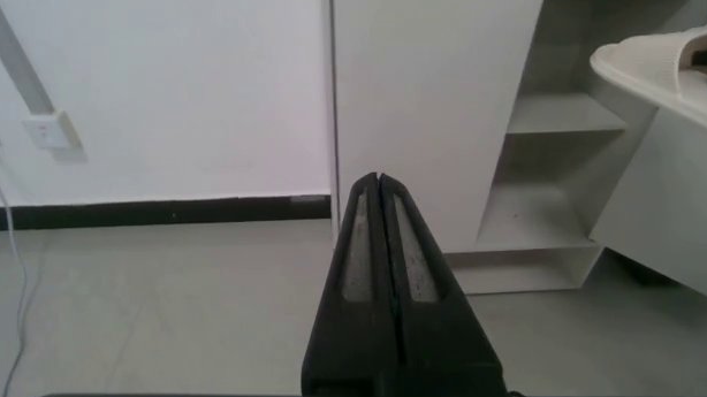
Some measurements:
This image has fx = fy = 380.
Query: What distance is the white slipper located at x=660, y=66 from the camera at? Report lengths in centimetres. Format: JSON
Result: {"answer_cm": 25}
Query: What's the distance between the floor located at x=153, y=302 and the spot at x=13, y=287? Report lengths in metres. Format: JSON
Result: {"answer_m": 0.25}
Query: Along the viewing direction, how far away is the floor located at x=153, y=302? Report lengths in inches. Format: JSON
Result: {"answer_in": 23}
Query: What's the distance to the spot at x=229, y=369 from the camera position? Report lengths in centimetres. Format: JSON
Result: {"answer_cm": 51}
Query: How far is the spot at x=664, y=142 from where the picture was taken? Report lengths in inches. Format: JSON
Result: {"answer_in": 17}
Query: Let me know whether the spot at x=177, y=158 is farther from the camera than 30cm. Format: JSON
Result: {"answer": true}
